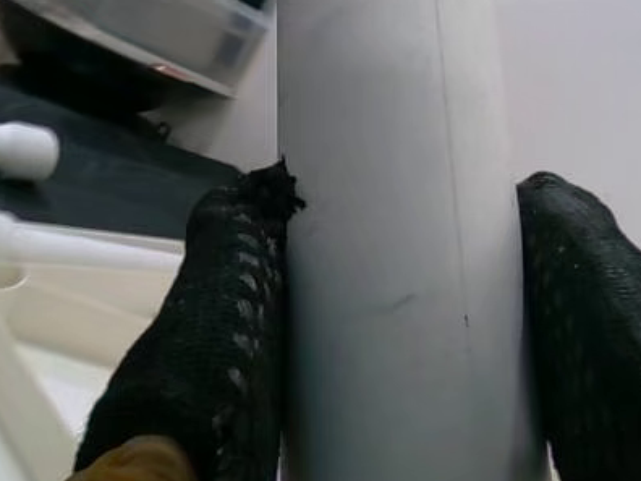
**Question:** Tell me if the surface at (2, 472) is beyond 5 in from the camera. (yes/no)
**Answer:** yes

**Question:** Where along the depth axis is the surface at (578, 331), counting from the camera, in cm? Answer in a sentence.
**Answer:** The depth of the surface at (578, 331) is 6.8 cm.

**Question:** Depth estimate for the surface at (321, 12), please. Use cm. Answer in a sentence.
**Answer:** The surface at (321, 12) is at a depth of 8.7 cm.

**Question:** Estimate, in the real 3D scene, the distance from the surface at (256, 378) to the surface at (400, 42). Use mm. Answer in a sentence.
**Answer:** The actual distance between the surface at (256, 378) and the surface at (400, 42) is close to 45 mm.

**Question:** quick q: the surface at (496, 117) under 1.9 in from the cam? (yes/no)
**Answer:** no

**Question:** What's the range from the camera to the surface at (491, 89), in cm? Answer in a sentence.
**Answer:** The surface at (491, 89) appears at a camera distance of 8.5 cm.

